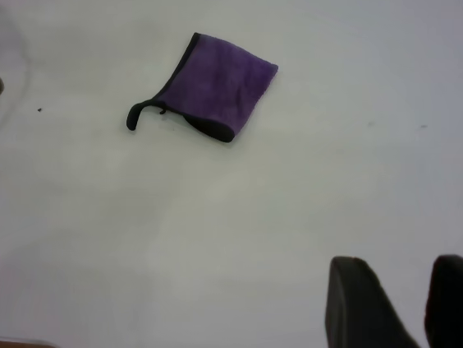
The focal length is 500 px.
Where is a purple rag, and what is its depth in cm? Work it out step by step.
Location: (221, 92)
Edges: (170, 77), (246, 123)
Size in pixels = √((246 - 170)² + (123 - 77)²) = 89 px
Physical size ≈ 10.6 cm
Distance = focal length × physical size / size in pixels = 500 × 10.6 / 89 = 59.6 cm
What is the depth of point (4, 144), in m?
0.536
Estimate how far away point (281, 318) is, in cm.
45.6
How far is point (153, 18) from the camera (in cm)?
63.0
